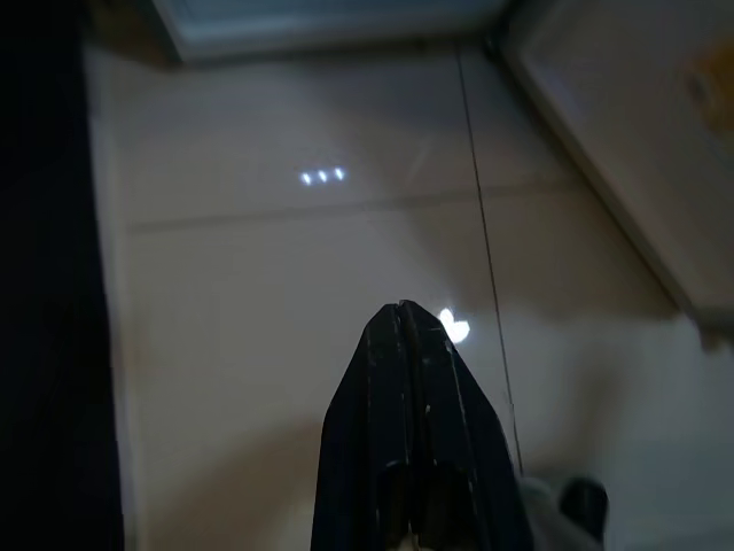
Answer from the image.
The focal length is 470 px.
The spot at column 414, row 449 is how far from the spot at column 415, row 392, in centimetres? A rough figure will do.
1 centimetre
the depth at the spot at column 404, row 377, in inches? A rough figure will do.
3 inches
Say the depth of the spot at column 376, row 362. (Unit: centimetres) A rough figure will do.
8 centimetres
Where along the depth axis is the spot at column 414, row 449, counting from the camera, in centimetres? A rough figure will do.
7 centimetres
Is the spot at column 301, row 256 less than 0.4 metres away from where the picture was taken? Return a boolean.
false
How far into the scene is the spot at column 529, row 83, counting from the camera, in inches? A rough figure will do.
29 inches
